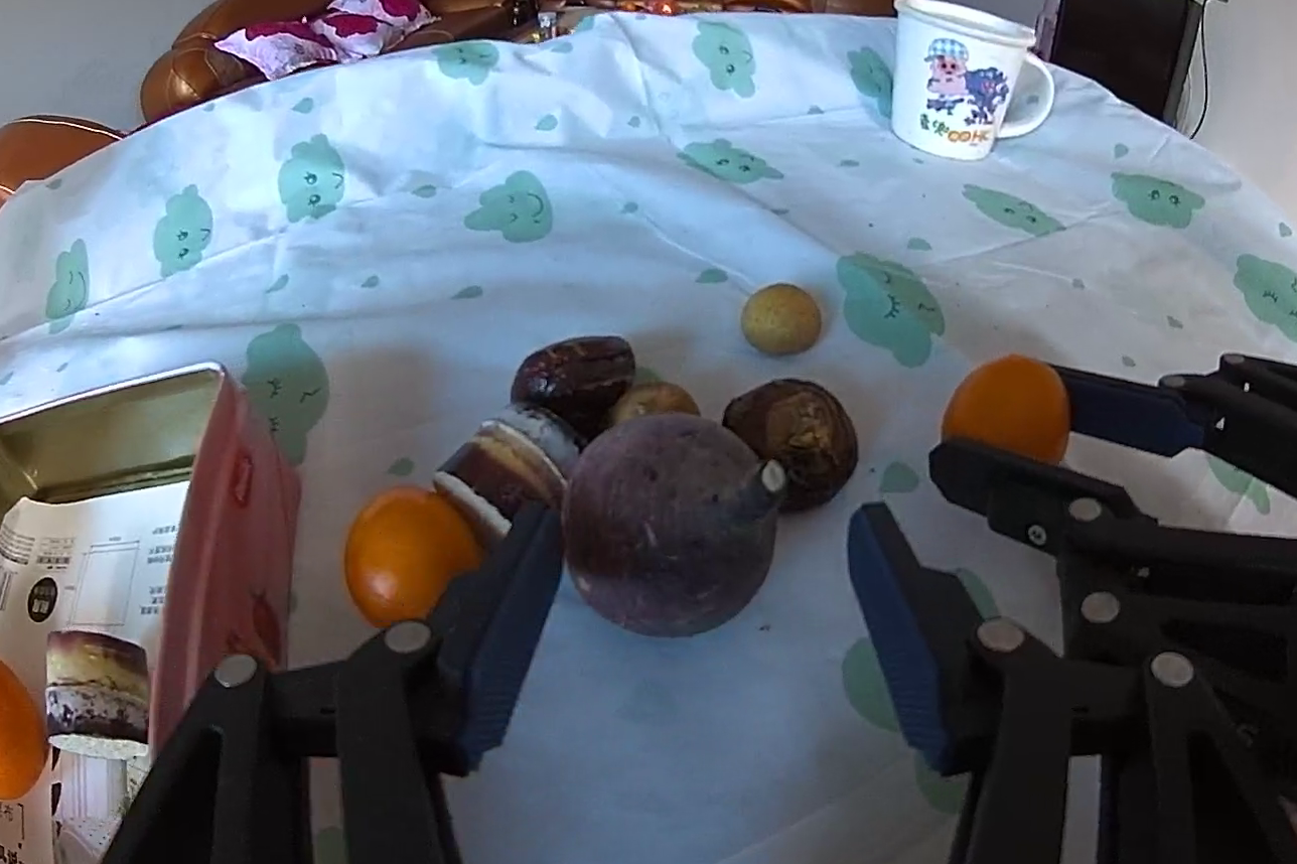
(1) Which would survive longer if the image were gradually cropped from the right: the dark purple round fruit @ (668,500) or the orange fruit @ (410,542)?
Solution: the orange fruit
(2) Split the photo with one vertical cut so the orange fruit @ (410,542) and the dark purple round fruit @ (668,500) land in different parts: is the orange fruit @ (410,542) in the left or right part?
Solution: left
